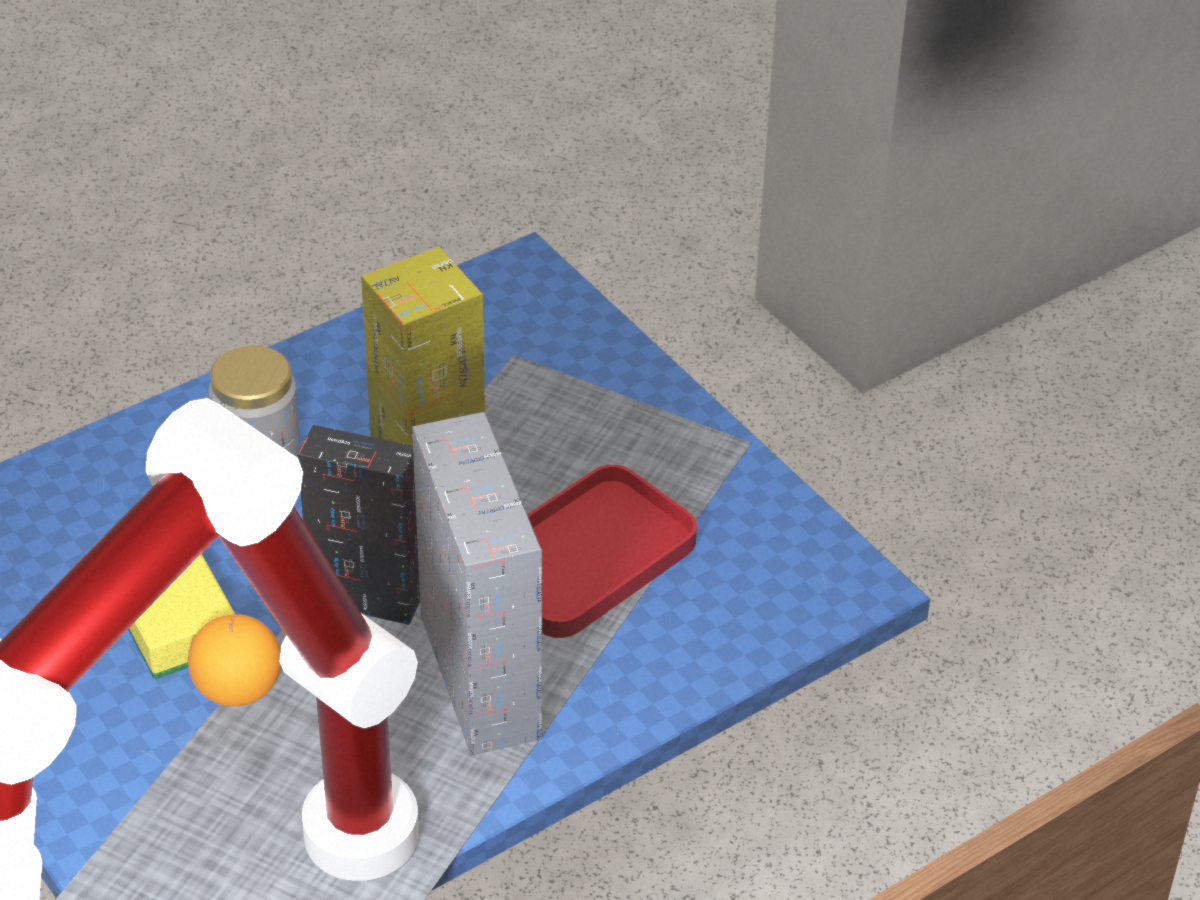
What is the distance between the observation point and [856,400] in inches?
137.50

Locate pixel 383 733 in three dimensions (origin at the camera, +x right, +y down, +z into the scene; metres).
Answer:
(-0.155, 0.203, 1.904)

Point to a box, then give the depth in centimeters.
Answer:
[364, 517], 208.7 centimeters

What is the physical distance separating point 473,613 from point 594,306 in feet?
1.857

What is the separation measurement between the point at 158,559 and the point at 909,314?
1.978 meters

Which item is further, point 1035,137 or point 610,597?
point 1035,137

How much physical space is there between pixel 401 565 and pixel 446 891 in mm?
888

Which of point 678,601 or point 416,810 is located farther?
point 678,601

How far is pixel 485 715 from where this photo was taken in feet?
6.679

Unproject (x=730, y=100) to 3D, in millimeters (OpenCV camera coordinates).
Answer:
(194, -520, 3963)

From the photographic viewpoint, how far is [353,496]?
6.806 ft

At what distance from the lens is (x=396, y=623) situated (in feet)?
7.096

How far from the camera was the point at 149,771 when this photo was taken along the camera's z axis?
2050mm

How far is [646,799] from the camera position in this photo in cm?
300.8

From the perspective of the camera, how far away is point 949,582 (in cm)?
325.8

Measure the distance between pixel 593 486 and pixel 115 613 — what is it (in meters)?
0.738

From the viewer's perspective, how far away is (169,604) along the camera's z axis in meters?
2.123

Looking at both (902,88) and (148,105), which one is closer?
(902,88)
